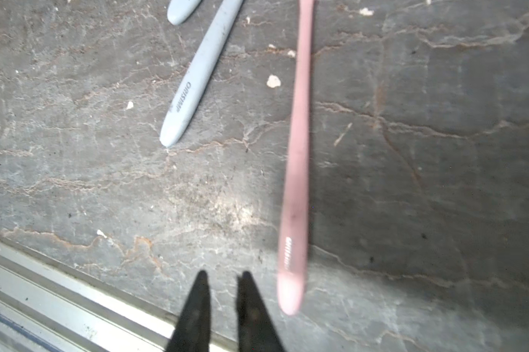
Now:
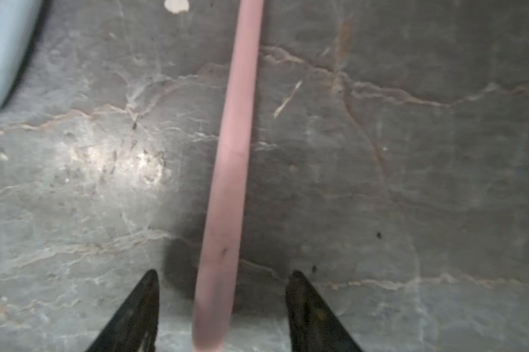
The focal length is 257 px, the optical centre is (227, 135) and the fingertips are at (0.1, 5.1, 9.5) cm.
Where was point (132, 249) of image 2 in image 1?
[240, 230]
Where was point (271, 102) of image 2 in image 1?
[332, 136]
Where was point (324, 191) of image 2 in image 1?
[375, 198]
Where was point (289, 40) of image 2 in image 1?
[342, 99]
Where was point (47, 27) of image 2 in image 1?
[205, 98]
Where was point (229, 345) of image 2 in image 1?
[305, 317]
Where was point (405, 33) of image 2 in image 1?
[423, 90]
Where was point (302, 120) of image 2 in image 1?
[354, 147]
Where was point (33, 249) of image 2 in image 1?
[182, 225]
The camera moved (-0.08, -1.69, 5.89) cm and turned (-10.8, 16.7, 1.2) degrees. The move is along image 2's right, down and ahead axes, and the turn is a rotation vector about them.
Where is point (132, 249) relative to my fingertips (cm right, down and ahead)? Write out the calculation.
Match in image 1: (240, 230)
Lens distortion: small
Corrected for the turn = (240, 230) rotated by (10.8, -16.7, -1.2) degrees = (166, 180)
Parallax in y = 180 − 249 = -69 px
Pixels from centre = 180 − 135 = 45 px
Depth = (focal length × move down − pixels from centre × move ahead) ÷ parallax = (257 × (-1.69) − 45 × 5.89) ÷ (-69) = (-434.33 − 265.05) ÷ (-69) = -699.38 ÷ (-69) = 10.1 cm
Right of the camera ≈ -3.7 cm
Down from the camera ≈ 4.2 cm
Offset = (right, down, depth) − fingertips = (-3.7, 4.2, 10.1) − (0.1, 5.1, 9.5) = (-3.8, -0.9, 0.6) cm
Would the fingertips close on that exact spot? maybe
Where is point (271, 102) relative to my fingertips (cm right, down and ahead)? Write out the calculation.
Match in image 1: (332, 136)
Lens distortion: small
Corrected for the turn = (332, 136) rotated by (10.8, -16.7, -1.2) degrees = (252, 87)
Parallax in x = 252 − 271 = -19 px
Pixels from centre = 252 − 227 = 25 px
Depth = (focal length × move right − pixels from centre × move ahead) ÷ parallax = (257 × (-0.08) − 25 × 5.89) ÷ (-19) = (-20.56 − 147.25) ÷ (-19) = -167.81 ÷ (-19) = 8.8 cm
Right of the camera = (x − centre x) × depth ÷ focal length = (271 − 227) × 8.8 ÷ 257 = 1.5 cm
Down from the camera = (y − centre y) × depth ÷ focal length = (102 − 135) × 8.8 ÷ 257 = -1.1 cm
Offset = (right, down, depth) − fingertips = (1.5, -1.1, 8.8) − (0.1, 5.1, 9.5) = (1.4, -6.2, -0.7) cm
Would the fingertips close on that exact spot? no
